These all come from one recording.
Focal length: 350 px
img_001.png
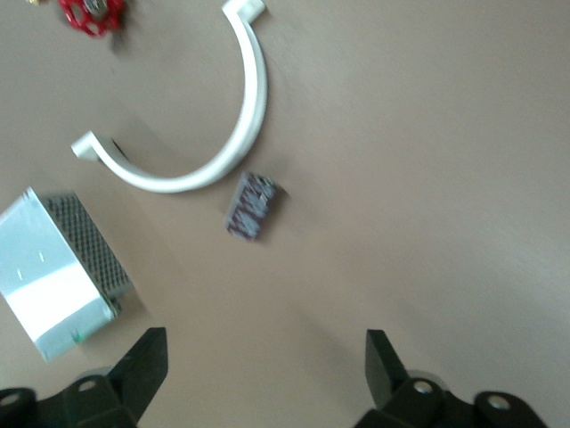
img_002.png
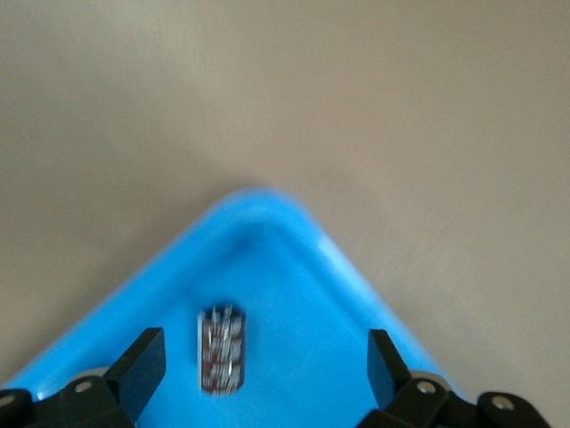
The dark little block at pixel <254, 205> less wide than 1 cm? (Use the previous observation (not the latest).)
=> No.
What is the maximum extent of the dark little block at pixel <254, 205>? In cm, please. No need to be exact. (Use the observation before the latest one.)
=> 5
